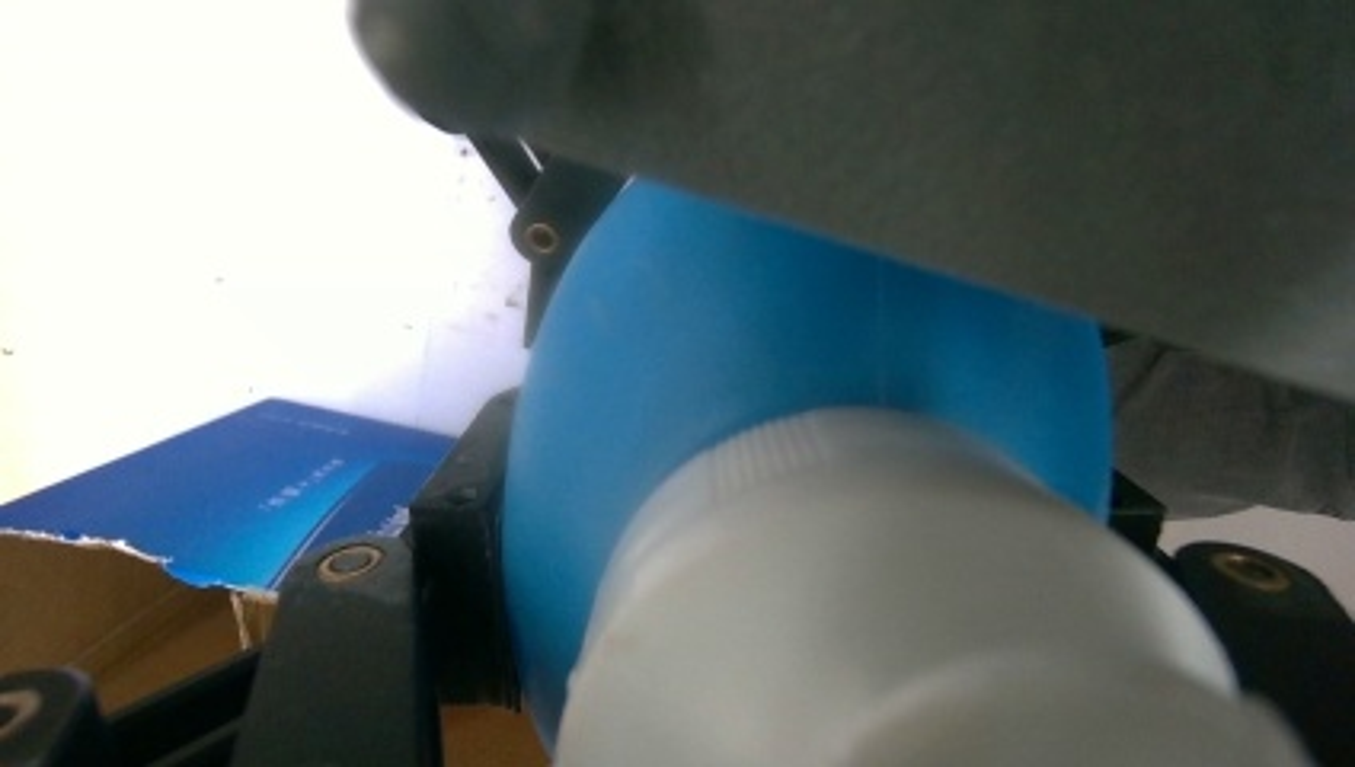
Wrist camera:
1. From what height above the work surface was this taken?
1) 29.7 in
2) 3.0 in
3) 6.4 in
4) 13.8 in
4
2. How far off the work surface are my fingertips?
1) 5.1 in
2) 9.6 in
2
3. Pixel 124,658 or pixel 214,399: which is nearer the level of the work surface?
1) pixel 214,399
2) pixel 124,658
1
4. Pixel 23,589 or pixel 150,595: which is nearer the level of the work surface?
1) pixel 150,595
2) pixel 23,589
1
